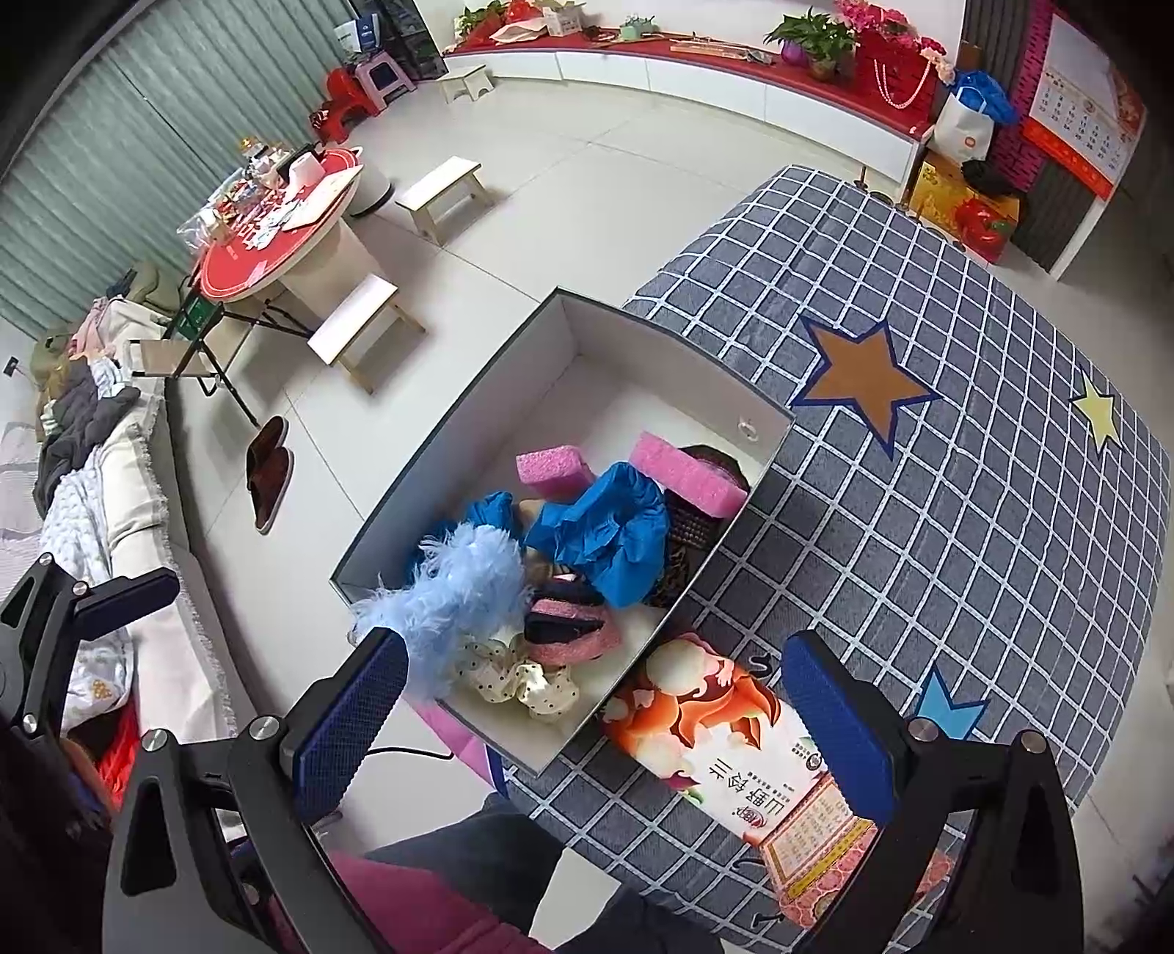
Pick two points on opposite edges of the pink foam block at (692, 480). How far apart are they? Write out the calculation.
True span ≈ 7.6 cm
Endpoints: (636, 445), (739, 509)
Span in the image = √((739 - 636)² + (509 - 445)²) = 121 px
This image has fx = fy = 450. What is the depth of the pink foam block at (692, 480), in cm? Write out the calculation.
Distance = focal length · true span / span in the image = 450 · 7.6 / 121 = 28.3 cm
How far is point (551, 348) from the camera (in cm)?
36.1
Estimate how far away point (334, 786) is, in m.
0.067
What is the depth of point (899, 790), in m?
0.053
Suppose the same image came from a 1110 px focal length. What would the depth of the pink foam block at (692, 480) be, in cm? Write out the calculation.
Distance = focal length · true span / span in the image = 1110 · 7.6 / 121 = 69.7 cm
